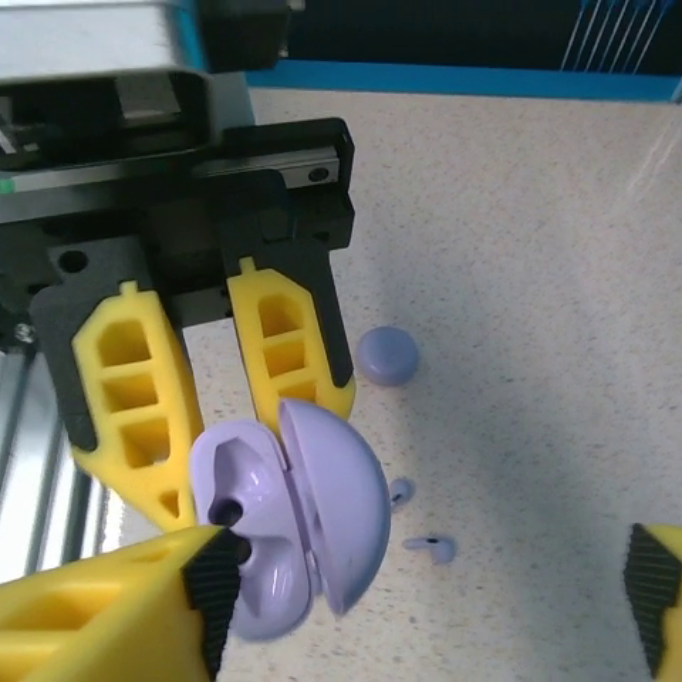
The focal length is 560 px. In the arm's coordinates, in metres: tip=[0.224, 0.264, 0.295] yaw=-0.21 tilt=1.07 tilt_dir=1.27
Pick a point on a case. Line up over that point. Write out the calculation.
Case: at (286, 526)
Going straight down, the gripper lands at: (349, 674)
Gap right in the image ~ -0.026 m
Gap up in the image ~ 0.013 m
Image right, in the arm's axes = (cos(yaw), sin(yaw)) = (cos(-0.21), sin(-0.21)) = (0.978, -0.208)
Image up, in the arm's axes = (-sin(yaw), cos(yaw)) = (0.208, 0.978)
Move = gap right * image right + gap up * image up = -0.026 * (0.978, -0.208) + 0.013 * (0.208, 0.978) = (-0.023, 0.018) m
New position = tip + move = (0.224, 0.264) + (-0.023, 0.018) = (0.201, 0.282) m
Distance to move = sqrt((-0.023)**2 + 0.018**2) = 0.029 m
Lined up already (within 0.02 m)? 0.029 >= 0.02, so no
